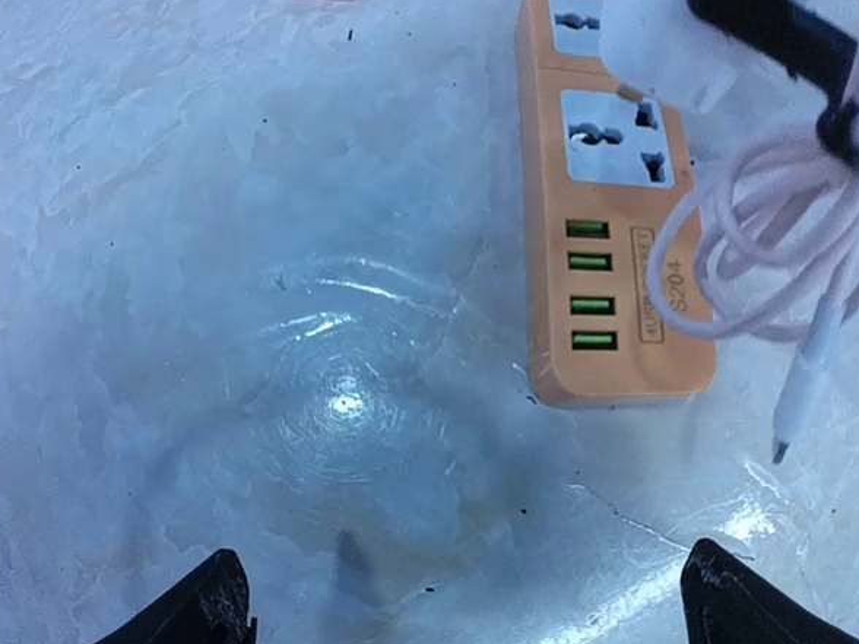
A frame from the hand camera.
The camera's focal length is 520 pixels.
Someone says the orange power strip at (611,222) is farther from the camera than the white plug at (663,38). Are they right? yes
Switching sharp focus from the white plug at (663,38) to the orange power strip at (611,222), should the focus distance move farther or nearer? farther
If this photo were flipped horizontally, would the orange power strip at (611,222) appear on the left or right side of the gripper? left
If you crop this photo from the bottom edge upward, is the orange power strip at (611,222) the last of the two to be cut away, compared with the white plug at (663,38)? no
